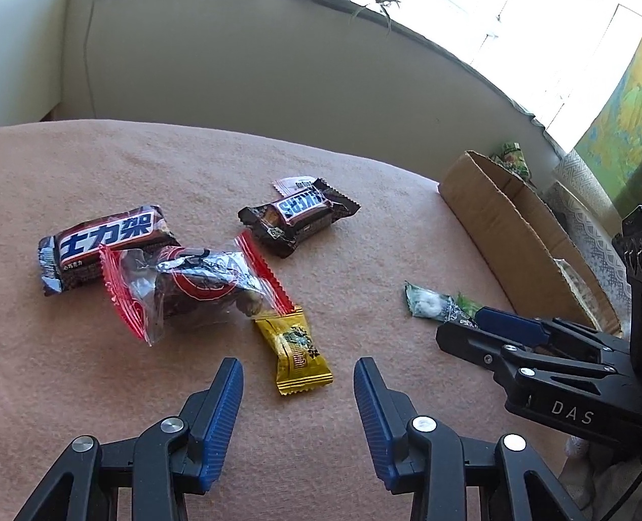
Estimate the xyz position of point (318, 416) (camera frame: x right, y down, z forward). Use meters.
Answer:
(0.000, 0.069, 0.127)

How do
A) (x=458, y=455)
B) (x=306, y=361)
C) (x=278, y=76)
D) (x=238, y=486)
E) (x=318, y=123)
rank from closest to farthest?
(x=458, y=455)
(x=238, y=486)
(x=306, y=361)
(x=278, y=76)
(x=318, y=123)

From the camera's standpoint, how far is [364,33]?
0.529m

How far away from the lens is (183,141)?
229mm

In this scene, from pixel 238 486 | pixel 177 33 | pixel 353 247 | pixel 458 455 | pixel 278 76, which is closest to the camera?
pixel 458 455

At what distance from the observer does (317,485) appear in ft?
0.340

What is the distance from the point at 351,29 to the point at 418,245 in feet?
1.773

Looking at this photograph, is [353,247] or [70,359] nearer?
[70,359]

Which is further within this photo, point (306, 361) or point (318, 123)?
point (318, 123)

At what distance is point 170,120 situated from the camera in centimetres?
56.5

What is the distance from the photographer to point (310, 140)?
2.324 ft

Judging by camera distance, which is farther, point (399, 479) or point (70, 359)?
point (70, 359)

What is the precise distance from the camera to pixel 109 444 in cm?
6.1

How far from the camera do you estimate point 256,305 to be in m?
0.138

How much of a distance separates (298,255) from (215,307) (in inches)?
3.01

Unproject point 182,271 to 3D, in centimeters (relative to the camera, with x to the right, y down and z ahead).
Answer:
(-5.4, 0.4, 11.4)

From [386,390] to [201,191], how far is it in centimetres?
16.9

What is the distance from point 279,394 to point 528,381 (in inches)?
4.25

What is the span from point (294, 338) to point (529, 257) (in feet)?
0.724

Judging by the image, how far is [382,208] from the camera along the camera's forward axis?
0.883ft

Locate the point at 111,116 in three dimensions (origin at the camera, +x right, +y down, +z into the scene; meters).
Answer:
(-0.435, -0.321, 0.504)

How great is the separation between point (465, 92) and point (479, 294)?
0.695 meters

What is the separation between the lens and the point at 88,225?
0.398 ft
